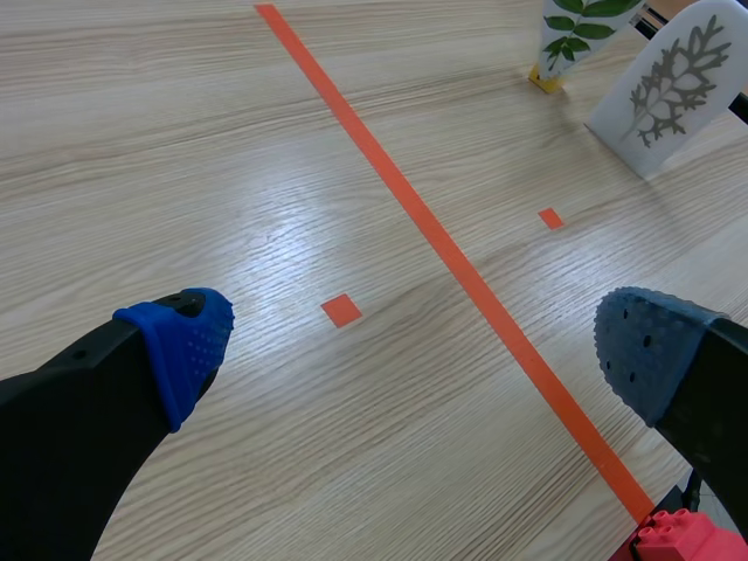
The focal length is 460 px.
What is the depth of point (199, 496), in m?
0.232
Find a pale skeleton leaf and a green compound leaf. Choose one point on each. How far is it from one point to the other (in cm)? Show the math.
Pale skeleton leaf: at (672, 82), depth ≈ 40.8 cm
Green compound leaf: at (575, 21), depth ≈ 41.3 cm
Offset across the image ≈ 10.3 cm
Depth offset = 41.3 - 40.8 = 0.5 cm
Total distance = sqrt(offset across the image^2 + depth offset^2) = sqrt(10.3^2 + 0.5^2) = 10.3 cm
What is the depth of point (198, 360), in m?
0.097
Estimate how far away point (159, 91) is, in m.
0.359
